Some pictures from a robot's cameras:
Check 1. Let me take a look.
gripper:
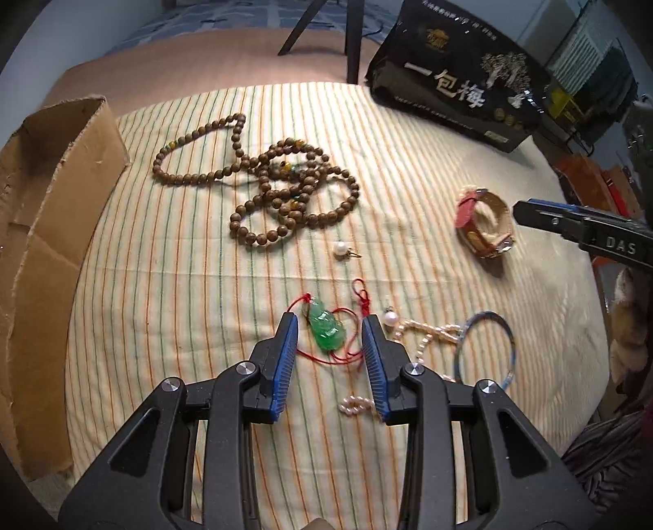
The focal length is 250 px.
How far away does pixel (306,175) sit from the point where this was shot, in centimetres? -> 16 cm
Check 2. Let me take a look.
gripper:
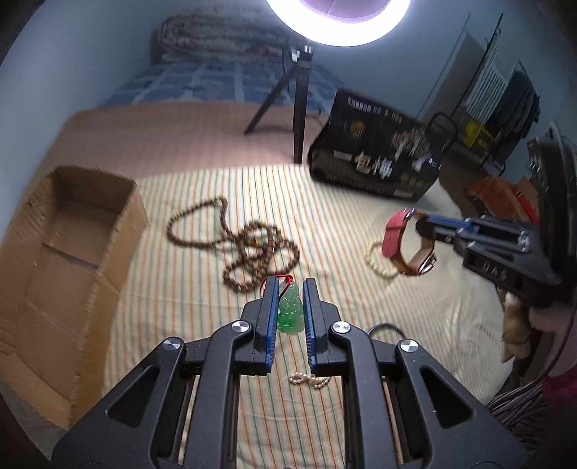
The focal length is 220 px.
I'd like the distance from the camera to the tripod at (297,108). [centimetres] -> 32 cm
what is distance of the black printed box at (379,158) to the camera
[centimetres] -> 32 cm
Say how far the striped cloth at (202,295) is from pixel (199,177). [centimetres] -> 17 cm
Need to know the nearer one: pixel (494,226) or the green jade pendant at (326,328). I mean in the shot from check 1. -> the green jade pendant at (326,328)
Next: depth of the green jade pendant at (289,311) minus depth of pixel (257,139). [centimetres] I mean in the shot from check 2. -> -28 cm
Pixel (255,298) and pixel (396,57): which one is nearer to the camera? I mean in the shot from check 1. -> pixel (255,298)
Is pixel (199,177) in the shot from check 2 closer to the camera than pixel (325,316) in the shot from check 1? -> no
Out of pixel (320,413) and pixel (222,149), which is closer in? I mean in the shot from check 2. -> pixel (320,413)
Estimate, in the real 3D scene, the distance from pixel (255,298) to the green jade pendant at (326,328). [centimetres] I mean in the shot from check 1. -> 4 cm
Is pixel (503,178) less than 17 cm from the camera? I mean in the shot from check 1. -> no
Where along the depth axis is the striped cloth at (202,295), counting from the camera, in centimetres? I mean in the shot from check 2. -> 20 cm
